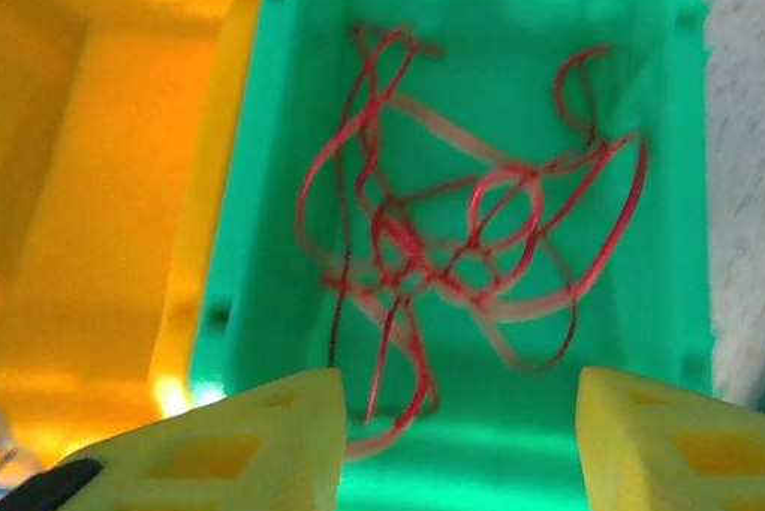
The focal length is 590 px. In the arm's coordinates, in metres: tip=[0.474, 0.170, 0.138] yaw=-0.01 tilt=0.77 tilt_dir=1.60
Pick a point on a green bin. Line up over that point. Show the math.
Green bin: pixel (674, 114)
Going straight down, the gripper lands at: (470, 380)
Offset right in the image: about 0.054 m
Offset up in the image: about 0.067 m
Image right, in the arm's axes = (cos(yaw), sin(yaw)) = (cos(-0.01), sin(-0.01)) = (1.000, -0.010)
Image up, in the arm's axes = (-sin(yaw), cos(yaw)) = (0.010, 1.000)
Move = offset right * image right + offset up * image up = 0.054 * (1.000, -0.010) + 0.067 * (0.010, 1.000) = (0.055, 0.066) m
Goal = tip + move = (0.474, 0.170) + (0.055, 0.066) = (0.529, 0.236) m
Distance to move = sqrt(0.055^2 + 0.066^2) = 0.086 m
Lined up already (within 0.02 m)? 0.086 >= 0.02, so no
